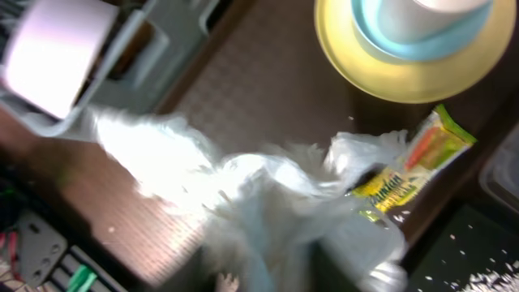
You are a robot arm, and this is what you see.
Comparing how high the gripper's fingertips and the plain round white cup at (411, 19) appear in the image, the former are lower.
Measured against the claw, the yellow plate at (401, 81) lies right.
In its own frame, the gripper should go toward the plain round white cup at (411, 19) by 12.3cm to the right and 7.6cm up.
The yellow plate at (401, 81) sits 27.1cm from the camera.
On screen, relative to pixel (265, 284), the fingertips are higher.
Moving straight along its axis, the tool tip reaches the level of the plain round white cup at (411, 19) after 16.2cm.
